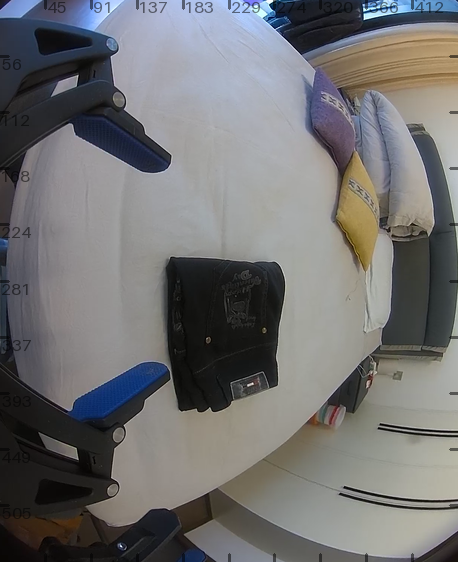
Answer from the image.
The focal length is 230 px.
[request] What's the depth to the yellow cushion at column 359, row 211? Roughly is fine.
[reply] ~80 cm
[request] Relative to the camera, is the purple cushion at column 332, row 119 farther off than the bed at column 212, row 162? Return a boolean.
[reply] true
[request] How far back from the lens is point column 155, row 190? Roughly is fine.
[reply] ~32 cm
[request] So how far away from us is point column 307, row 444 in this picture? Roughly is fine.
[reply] ~127 cm
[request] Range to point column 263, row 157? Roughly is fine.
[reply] ~50 cm
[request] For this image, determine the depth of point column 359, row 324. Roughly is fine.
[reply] ~109 cm
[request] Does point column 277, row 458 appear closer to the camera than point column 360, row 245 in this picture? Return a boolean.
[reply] false
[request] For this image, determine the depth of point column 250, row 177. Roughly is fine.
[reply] ~47 cm
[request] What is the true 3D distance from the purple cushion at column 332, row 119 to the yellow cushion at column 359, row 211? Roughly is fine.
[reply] ~38 cm
